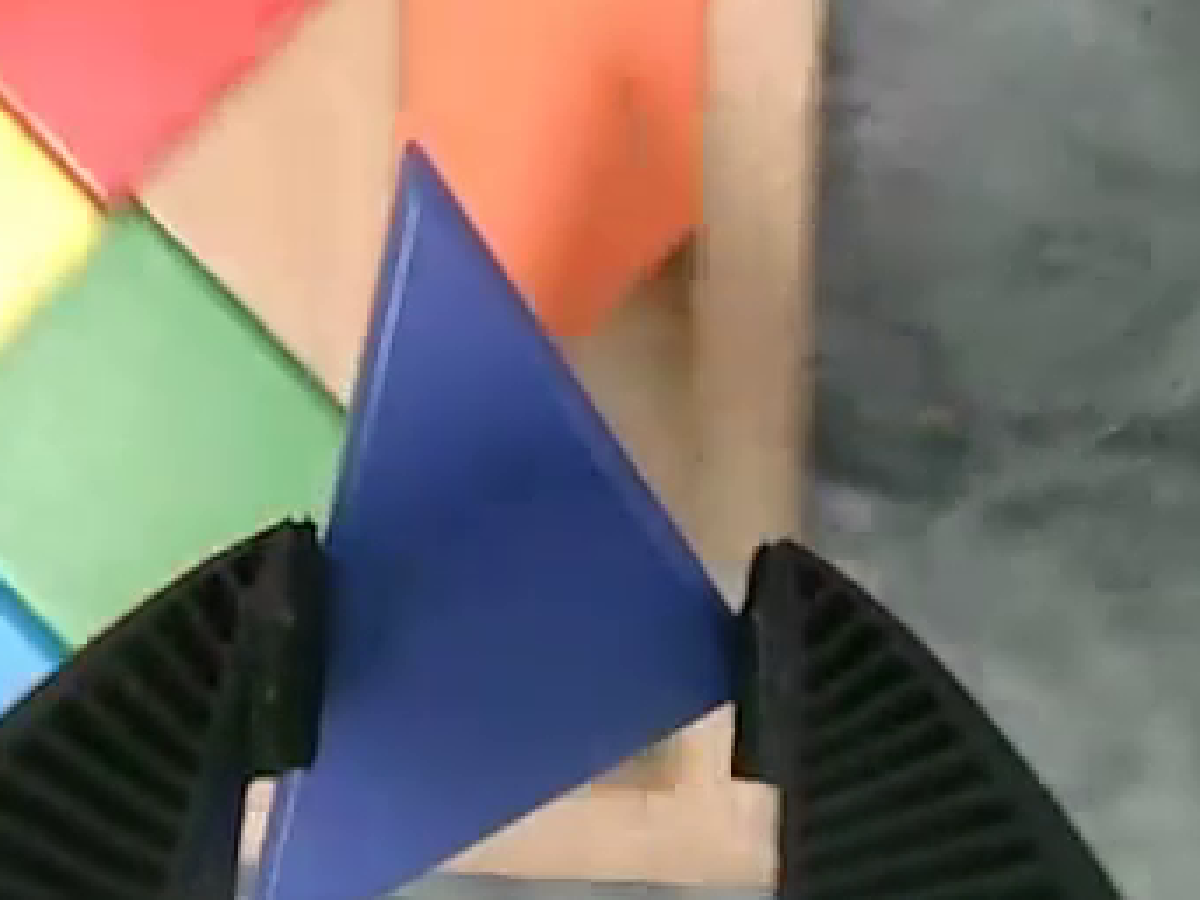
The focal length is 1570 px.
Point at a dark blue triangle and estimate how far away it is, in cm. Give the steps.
Pixel: (530, 625)
Edges: (330, 554), (731, 636)
Span in the image = sqrt((731 - 330)^2 + (636 - 554)^2) = 409 px
Real span: about 3.1 cm
Depth = focal length * real span / span in the image = 1570 * 3.1 / 409 = 11.9 cm
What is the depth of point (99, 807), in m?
0.094
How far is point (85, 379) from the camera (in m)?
0.144
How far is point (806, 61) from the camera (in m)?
0.134
